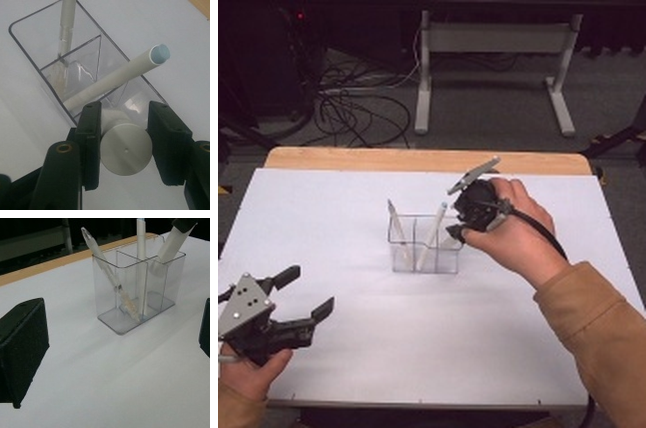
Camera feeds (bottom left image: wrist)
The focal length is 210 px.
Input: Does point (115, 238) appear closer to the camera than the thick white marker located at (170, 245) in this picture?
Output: no
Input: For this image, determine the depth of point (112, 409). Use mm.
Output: Looks like 212 mm.
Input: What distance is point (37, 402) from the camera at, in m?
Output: Maybe 0.223 m.
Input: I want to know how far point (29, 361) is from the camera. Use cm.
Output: Close to 8.7 cm.
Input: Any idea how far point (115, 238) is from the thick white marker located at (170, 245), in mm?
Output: roughly 2595 mm
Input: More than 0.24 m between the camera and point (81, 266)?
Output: yes
